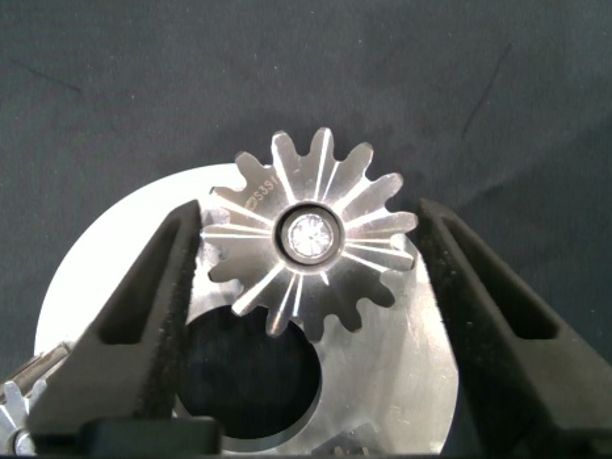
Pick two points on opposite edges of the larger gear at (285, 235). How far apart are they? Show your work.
Actual size ≈ 5.0 cm
Edges: (202, 235), (403, 235)
Size in the image = 403 - 202 = 201 px
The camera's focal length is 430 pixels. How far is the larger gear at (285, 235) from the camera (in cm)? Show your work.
Depth = focal length * actual size / size in the image = 430 * 5.0 / 201 = 10.7 cm
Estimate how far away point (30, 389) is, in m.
0.112
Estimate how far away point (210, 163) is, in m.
0.136
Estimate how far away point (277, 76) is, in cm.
13.3
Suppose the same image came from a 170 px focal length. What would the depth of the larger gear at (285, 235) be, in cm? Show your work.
Depth = focal length * actual size / size in the image = 170 * 5.0 / 201 = 4.2 cm
